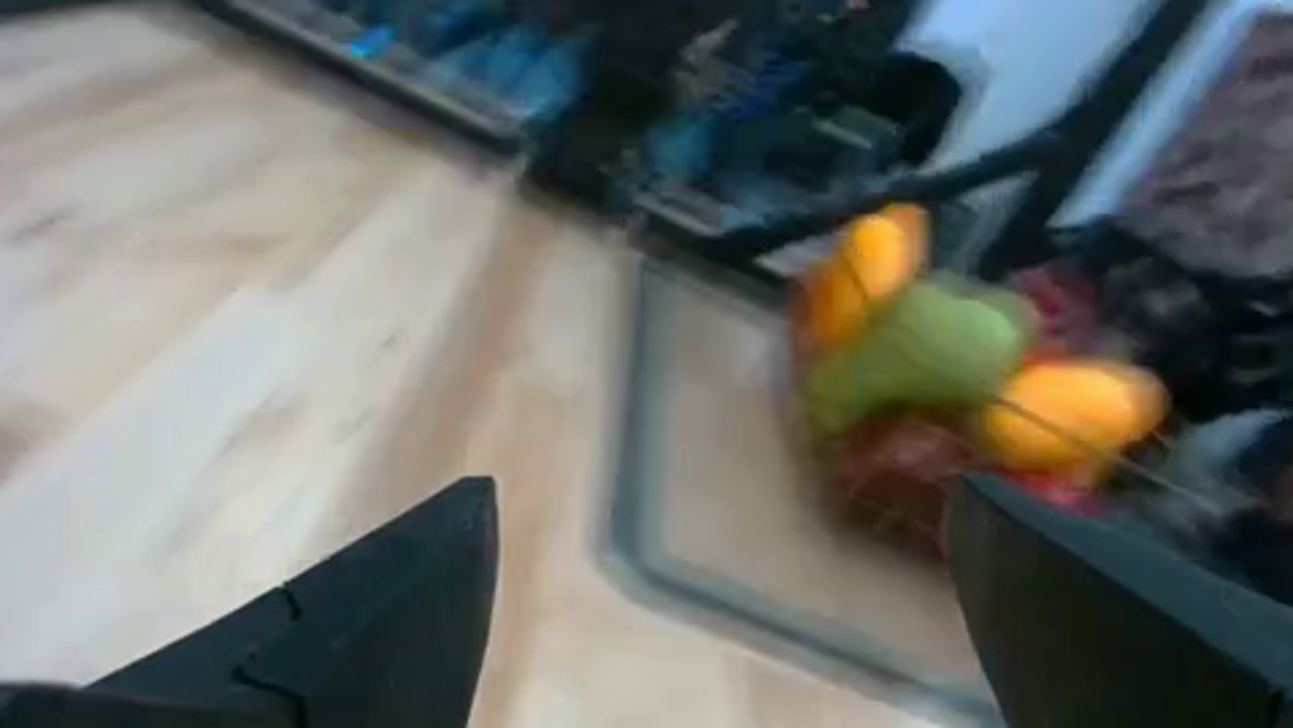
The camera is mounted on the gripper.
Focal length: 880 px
From one end to the other, the yellow fruit @ x=1099, y=399 is roughly 10.9 centimeters.
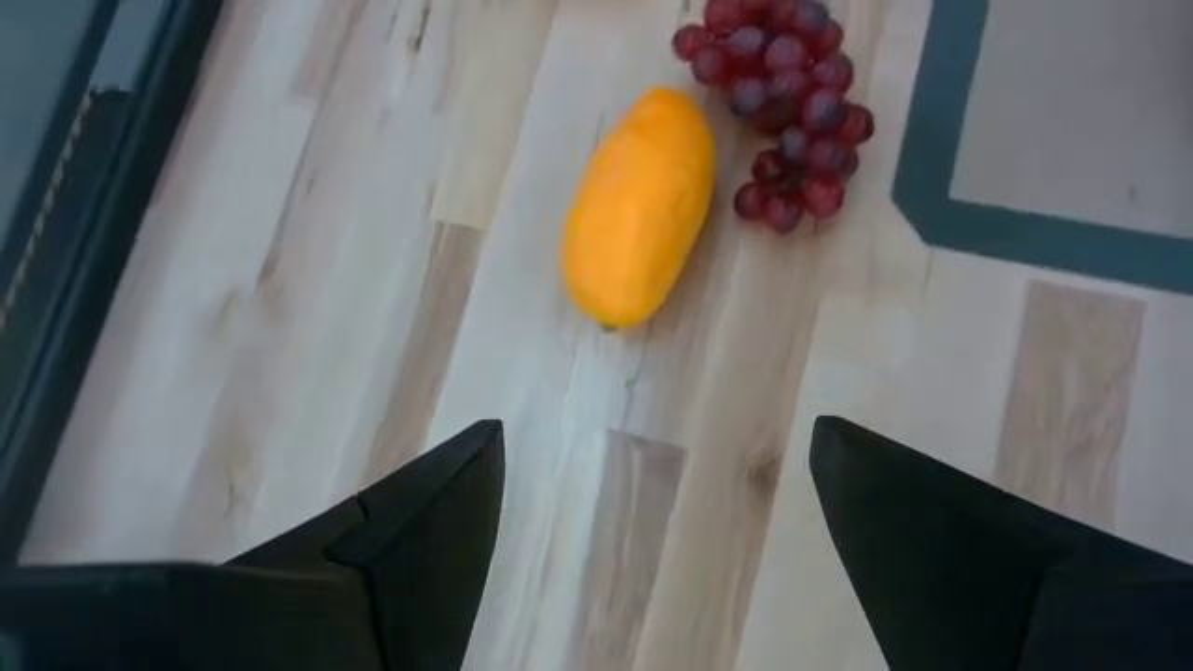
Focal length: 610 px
From one end to the other, the elongated orange-yellow toy fruit @ x=644, y=196 is roughly 11.0 centimeters.
